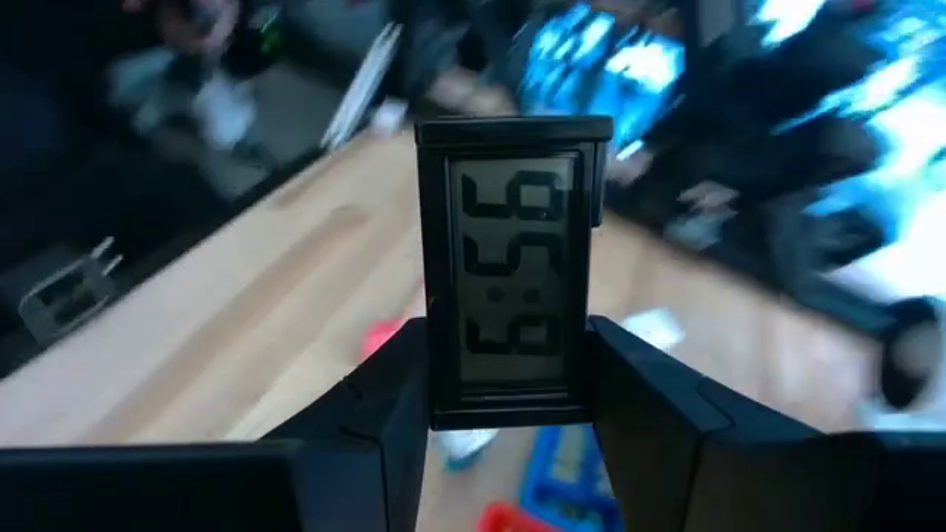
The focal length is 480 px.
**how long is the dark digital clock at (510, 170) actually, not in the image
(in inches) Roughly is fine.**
2

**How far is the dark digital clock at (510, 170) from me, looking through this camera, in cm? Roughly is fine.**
9

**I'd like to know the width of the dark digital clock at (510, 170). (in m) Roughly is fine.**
0.03

